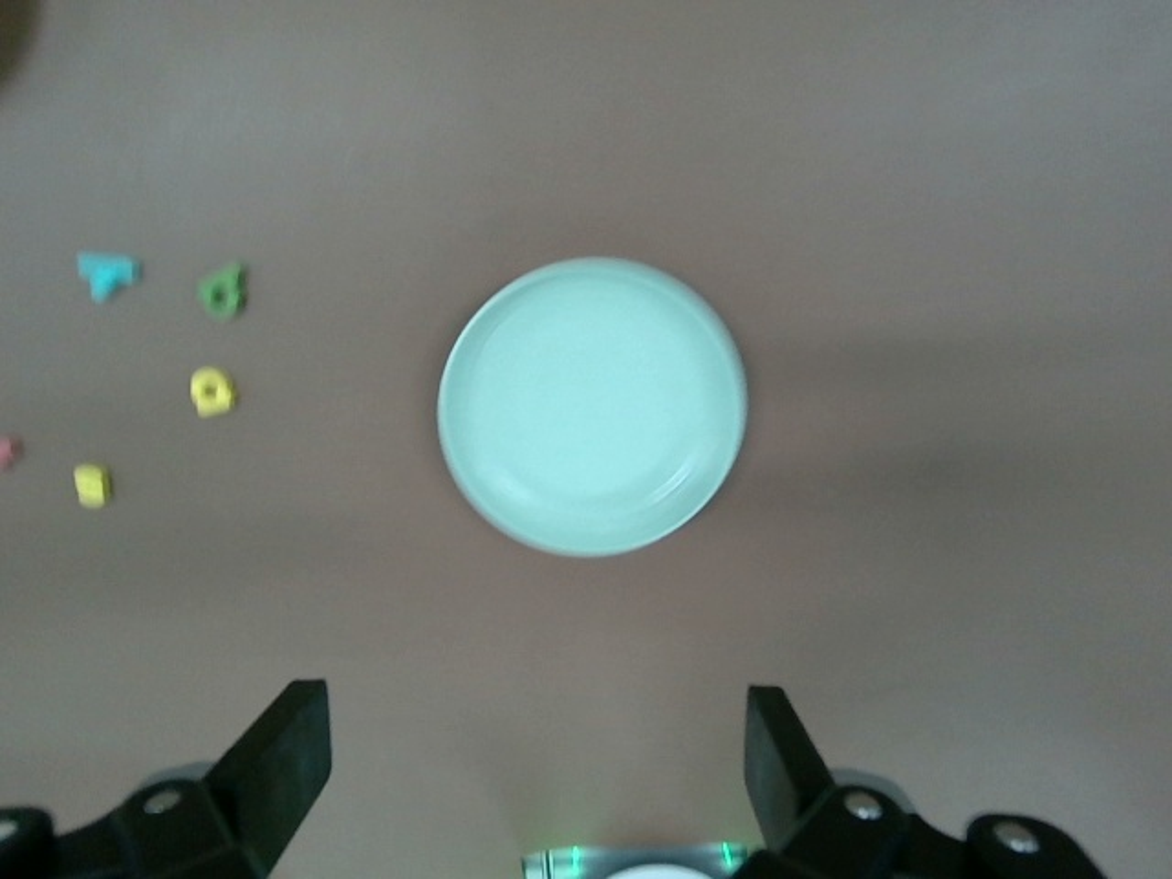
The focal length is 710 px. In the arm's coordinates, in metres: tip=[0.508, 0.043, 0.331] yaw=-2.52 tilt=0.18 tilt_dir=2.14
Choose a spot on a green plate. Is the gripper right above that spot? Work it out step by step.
Green plate: pixel (590, 405)
Going straight down, the gripper lands at: (573, 390)
Error right in the picture ~ 0.011 m
Error up in the picture ~ -0.010 m
Picture right, in the arm's axes = (cos(yaw), sin(yaw)) = (cos(-2.52), sin(-2.52)) = (-0.813, -0.582)
Picture up, in the arm's axes = (-sin(yaw), cos(yaw)) = (0.582, -0.813)
Move = error right * picture right + error up * picture up = 0.011 * (-0.813, -0.582) + (-0.010) * (0.582, -0.813) = (-0.015, 0.002) m
Goal = tip + move = (0.508, 0.043) + (-0.015, 0.002) = (0.493, 0.045) m
Length of the move = sqrt((-0.015)**2 + 0.002**2) = 0.015 m
Lined up (within 0.02 m)? 0.015 < 0.02, so yes
